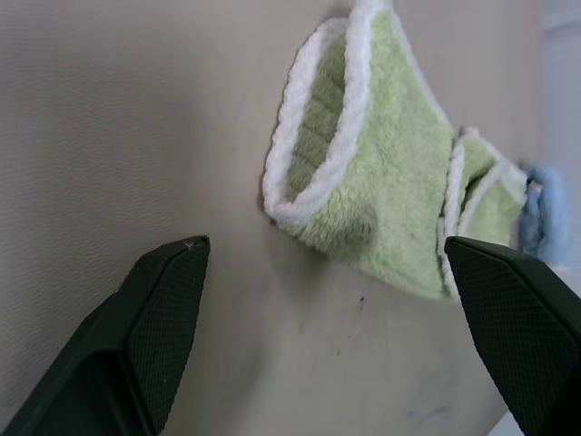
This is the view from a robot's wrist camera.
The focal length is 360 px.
[request] is point (13,144) further away than 20 cm from cam
[reply] nope
[request] Next, the distance between point (13,144) and point (390,214).
[reply] About 12.5 cm.
[request] What is the distance between the camera and point (24,355)?
[reply] Roughly 7.2 cm from the viewpoint.
[request] What's the distance between point (24,355) and point (256,295)?
[reply] My estimate is 6.3 cm.
[request] Say the depth of point (221,290).
[reply] Looks like 10.7 cm.
